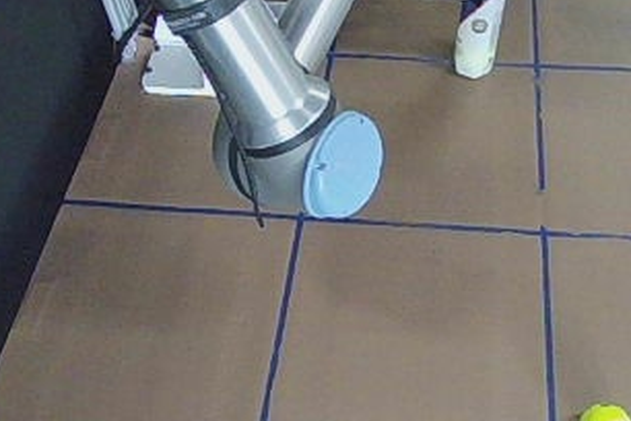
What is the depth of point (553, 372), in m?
1.095
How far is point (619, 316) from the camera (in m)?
1.148
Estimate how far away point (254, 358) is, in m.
1.109
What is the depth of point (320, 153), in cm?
78.0
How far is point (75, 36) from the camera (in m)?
1.470
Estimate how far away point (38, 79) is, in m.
1.332
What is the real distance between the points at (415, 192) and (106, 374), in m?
0.557
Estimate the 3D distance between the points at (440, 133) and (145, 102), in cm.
54.7
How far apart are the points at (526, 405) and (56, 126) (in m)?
1.009
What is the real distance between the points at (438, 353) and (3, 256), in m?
0.757
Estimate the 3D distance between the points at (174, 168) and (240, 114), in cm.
58.3
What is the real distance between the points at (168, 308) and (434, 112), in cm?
58.6
